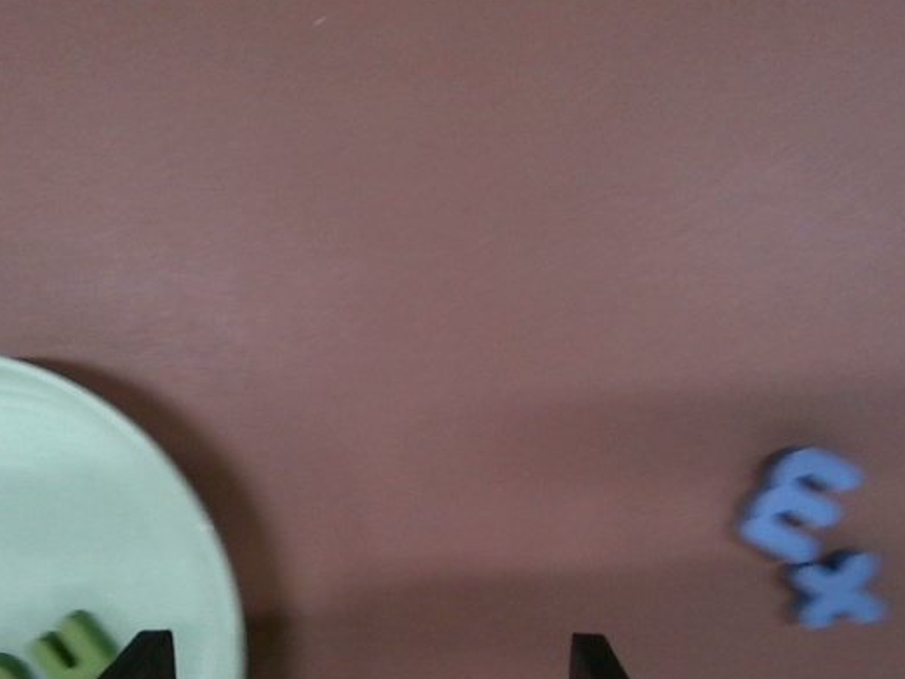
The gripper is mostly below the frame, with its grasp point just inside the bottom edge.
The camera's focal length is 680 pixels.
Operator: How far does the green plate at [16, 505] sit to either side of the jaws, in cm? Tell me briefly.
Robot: 13.6 cm left or so.
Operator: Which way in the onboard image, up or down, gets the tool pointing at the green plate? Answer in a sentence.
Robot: Shift up, then it points at the green plate.
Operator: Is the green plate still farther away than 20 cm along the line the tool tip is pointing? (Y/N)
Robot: N
